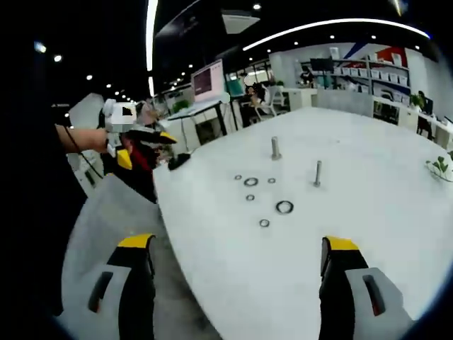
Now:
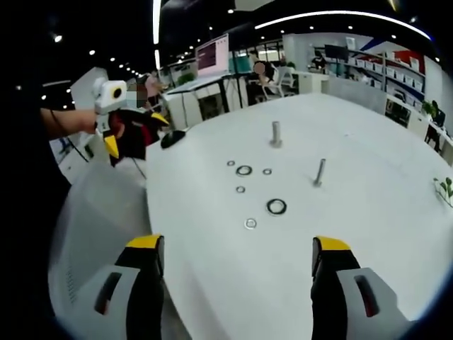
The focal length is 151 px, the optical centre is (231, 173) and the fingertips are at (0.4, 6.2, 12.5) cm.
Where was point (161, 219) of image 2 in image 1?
[177, 231]
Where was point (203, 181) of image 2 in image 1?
[214, 195]
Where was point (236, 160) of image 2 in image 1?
[242, 174]
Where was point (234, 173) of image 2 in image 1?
[242, 184]
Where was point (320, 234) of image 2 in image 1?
[329, 234]
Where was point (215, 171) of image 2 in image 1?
[223, 185]
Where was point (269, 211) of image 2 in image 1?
[278, 211]
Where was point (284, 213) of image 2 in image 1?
[291, 212]
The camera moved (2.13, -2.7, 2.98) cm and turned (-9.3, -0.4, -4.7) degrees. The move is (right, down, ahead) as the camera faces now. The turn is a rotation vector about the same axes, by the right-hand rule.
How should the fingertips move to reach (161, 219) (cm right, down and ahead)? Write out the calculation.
In image 1: (177, 231)
Lens distortion: significant, but it mostly cancels in the depth
Without the rotation = (177, 231) rotated by (9.3, 0.4, 4.7) degrees = (177, 200)
Parallax in y = 200 - 219 = -19 px
Pixels from centre = 200 - 173 = 27 px
Depth = (focal length * move down - pixels from centre * move ahead) / parallax = (151 * (-2.7) - 27 * 2.98) / (-19) = (-407.7 - 80.46) / (-19) = -488.16 / (-19) = 25.7 cm
Right of the camera: about -13.5 cm
Down from the camera: about 8.9 cm
From the fingertips = (right, down, depth) - fingertips = (-13.5, 8.9, 25.7) - (0.4, 6.2, 12.5) = (-13.9, 2.7, 13.2) cm
Between the fingers? no
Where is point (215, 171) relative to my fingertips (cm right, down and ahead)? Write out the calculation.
In image 1: (223, 185)
Lens distortion: small
Without the rotation = (223, 185) rotated by (9.3, 0.4, 4.7) degrees = (224, 160)
Parallax in y = 160 - 171 = -11 px
Pixels from centre = 160 - 173 = -13 px
Depth = (focal length * move down - pixels from centre * move ahead) / parallax = (151 * (-2.7) - (-13) * 2.98) / (-11) = (-407.7 - (-38.74)) / (-11) = -368.96 / (-11) = 33.5 cm
Right of the camera: about -3.7 cm
Down from the camera: about -0.6 cm
From the fingertips = (right, down, depth) - fingertips = (-3.7, -0.6, 33.5) - (0.4, 6.2, 12.5) = (-4.1, -6.8, 21.0) cm
Between the fingers? no
